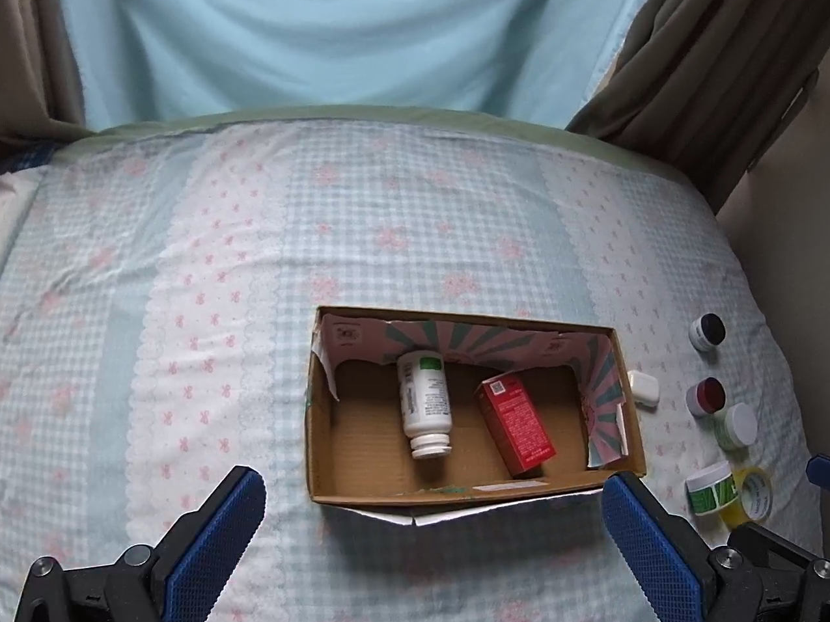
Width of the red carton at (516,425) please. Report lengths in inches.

Just about 2 in.

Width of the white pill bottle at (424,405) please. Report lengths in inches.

Just about 2 in.

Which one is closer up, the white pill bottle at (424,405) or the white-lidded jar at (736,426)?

The white pill bottle is closest.

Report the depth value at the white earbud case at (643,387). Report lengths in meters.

Roughly 0.50 m from the viewpoint.

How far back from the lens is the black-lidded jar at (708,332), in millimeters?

533 mm, roughly.

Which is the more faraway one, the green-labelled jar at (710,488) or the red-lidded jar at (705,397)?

Farther: the red-lidded jar

